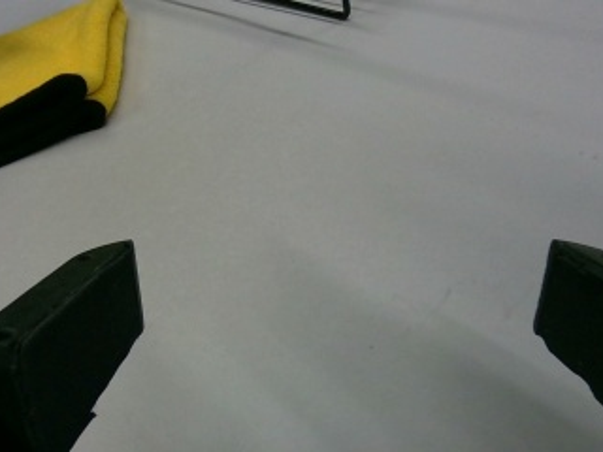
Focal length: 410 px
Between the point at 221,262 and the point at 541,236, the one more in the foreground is the point at 541,236.
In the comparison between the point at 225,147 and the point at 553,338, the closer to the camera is the point at 553,338.
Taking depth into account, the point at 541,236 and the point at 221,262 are 117 millimeters apart.
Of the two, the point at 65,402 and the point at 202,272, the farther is the point at 202,272.
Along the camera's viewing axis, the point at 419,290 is 138 millimeters out.
